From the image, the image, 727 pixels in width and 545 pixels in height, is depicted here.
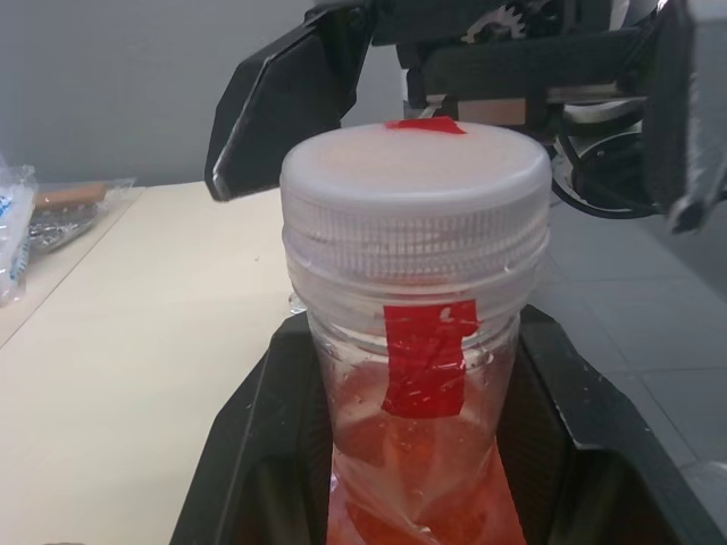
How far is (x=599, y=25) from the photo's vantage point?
0.315 ft

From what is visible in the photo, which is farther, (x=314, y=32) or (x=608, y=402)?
(x=314, y=32)

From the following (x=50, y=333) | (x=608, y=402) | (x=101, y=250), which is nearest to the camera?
(x=608, y=402)

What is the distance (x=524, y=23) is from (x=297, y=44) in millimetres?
54

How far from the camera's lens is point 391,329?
0.187ft

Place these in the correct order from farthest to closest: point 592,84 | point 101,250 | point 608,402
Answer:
1. point 101,250
2. point 592,84
3. point 608,402

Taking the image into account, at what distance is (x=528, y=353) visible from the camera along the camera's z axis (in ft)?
0.217

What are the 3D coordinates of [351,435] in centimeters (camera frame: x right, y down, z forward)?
(-0.2, 2.6, 7.1)

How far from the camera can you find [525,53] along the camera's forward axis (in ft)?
0.331

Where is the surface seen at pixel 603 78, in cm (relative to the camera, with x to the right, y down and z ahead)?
(5.2, -4.2, 9.6)

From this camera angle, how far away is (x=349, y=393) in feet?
0.216

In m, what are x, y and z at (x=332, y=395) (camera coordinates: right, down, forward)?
(-0.005, 0.019, 0.069)

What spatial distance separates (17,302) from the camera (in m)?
0.395

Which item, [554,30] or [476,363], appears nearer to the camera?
[476,363]

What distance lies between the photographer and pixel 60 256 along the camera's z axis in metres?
0.467

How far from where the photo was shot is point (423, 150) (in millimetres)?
65

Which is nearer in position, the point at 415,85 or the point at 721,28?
the point at 721,28

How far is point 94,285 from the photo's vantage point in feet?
1.362

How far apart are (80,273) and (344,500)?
45.0 cm

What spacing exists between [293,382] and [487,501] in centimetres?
4.1

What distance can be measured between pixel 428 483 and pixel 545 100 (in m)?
0.087

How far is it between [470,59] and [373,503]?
0.099 metres
